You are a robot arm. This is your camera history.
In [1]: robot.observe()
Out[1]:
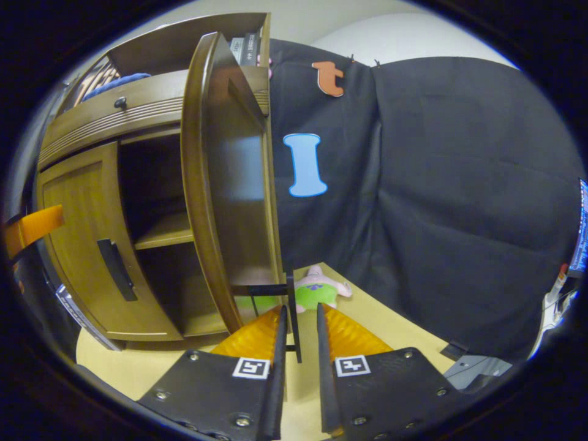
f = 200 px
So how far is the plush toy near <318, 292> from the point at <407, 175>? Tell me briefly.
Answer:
Best guess: 0.701m.
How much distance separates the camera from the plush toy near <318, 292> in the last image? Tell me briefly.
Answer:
About 0.544m from the camera.
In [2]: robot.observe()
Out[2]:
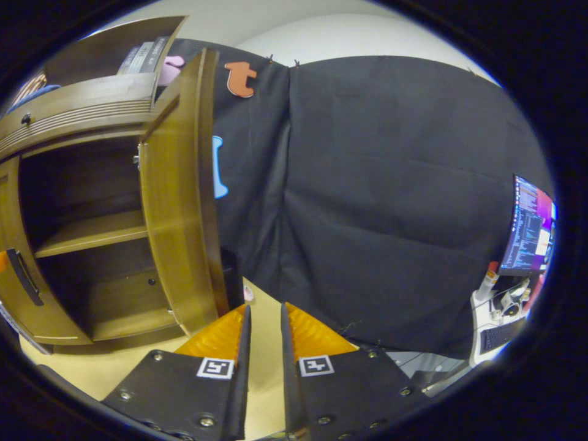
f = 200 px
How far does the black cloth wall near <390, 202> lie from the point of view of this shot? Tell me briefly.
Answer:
The camera is 0.673m from the black cloth wall near <390, 202>.
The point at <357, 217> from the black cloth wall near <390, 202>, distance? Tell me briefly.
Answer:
approx 0.163m
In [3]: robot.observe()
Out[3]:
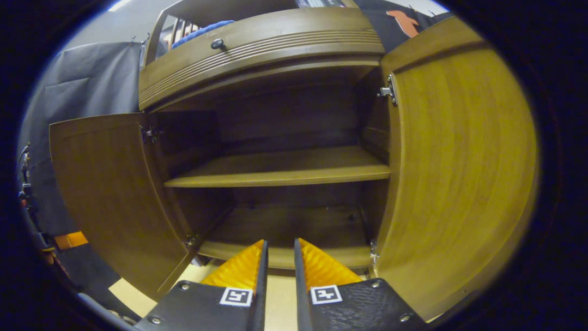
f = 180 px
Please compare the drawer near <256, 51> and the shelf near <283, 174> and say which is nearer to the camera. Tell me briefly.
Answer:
The drawer is closest.
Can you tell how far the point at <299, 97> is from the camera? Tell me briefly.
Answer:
The camera is 0.514m from the point at <299, 97>.
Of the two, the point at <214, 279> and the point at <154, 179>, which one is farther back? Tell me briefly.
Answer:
I think the point at <154, 179>.
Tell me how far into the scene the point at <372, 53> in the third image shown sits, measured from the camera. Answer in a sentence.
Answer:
The camera is 0.200m from the point at <372, 53> in the third image shown.
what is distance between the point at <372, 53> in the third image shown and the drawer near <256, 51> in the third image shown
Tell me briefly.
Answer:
Just about 0.187m.
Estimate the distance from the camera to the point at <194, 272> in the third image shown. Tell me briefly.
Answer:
Its depth is about 0.404m.
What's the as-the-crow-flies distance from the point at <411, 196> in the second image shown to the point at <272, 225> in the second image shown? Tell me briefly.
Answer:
Looks like 0.708m.
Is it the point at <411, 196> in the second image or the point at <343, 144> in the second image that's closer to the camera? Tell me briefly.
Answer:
Closer: the point at <411, 196> in the second image
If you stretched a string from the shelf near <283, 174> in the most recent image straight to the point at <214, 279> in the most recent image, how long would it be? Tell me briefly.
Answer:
Best guess: 0.260m.
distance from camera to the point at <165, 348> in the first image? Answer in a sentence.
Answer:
The point at <165, 348> in the first image sits about 0.340m away.
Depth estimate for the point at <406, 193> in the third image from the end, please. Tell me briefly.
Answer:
Estimated at 0.803m.
